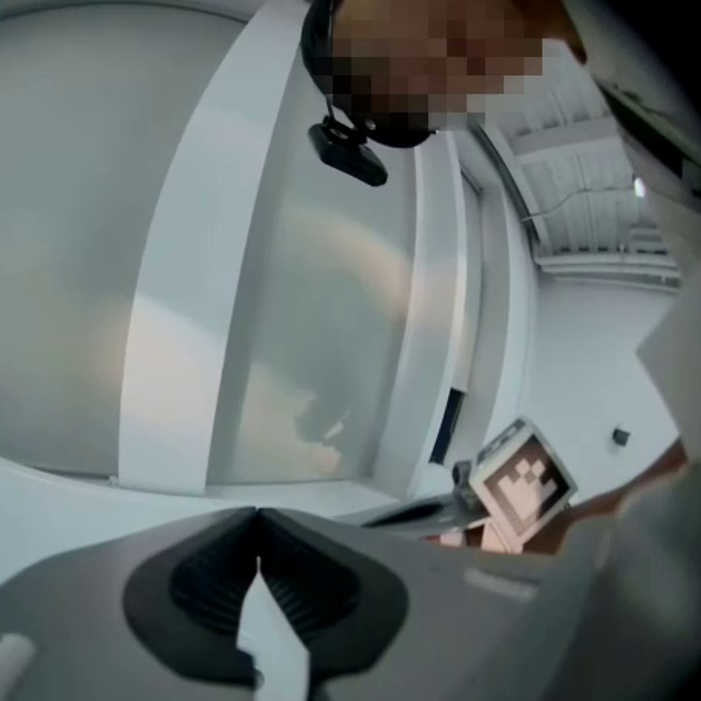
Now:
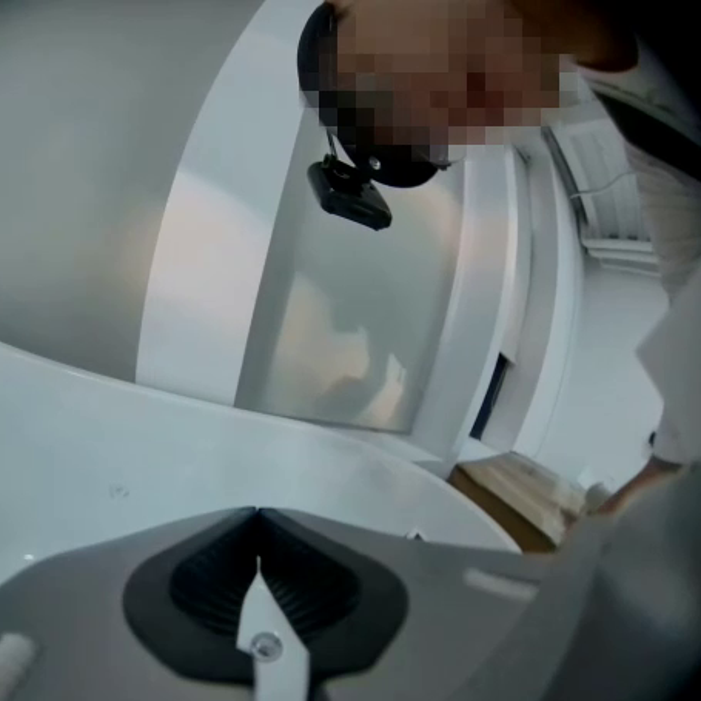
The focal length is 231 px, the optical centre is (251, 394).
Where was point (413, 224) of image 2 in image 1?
[364, 286]
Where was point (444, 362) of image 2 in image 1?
[398, 406]
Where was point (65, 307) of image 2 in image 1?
[47, 404]
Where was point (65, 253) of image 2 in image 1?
[40, 354]
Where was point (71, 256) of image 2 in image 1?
[47, 357]
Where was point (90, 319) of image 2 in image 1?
[71, 414]
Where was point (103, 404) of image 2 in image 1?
[99, 505]
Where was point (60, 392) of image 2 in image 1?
[61, 497]
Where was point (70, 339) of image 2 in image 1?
[55, 432]
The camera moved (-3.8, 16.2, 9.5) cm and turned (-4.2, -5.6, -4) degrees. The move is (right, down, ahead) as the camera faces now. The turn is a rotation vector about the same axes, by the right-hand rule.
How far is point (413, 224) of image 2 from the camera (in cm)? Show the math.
In image 1: (364, 286)
Lens distortion: too large to triangulate
Depth: about 58.7 cm
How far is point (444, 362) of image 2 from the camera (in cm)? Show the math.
In image 1: (398, 406)
Lens distortion: too large to triangulate
Depth: about 77.1 cm
